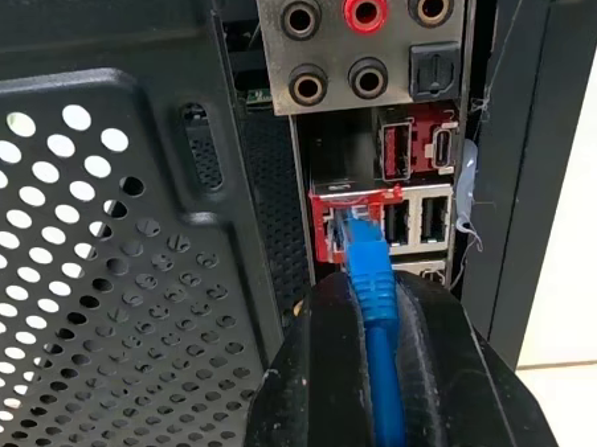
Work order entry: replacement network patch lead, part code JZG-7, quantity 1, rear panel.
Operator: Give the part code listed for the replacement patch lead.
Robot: The part code listed is JZG-7.
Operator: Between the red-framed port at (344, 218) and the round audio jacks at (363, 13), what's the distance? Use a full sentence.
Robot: Measured in 3D, the distance from the red-framed port at (344, 218) to the round audio jacks at (363, 13) is 0.04 m.
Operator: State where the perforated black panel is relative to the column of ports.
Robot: To the left of the ports
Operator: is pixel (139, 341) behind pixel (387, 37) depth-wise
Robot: Yes.
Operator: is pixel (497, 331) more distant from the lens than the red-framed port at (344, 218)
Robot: Yes.
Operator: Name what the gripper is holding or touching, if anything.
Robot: A blue cable
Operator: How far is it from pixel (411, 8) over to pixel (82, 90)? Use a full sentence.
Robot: The real-world distance between pixel (411, 8) and pixel (82, 90) is approximately 0.06 m.
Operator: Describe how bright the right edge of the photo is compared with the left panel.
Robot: The right edge is very bright, almost washed out, while the left panel is mostly dark.
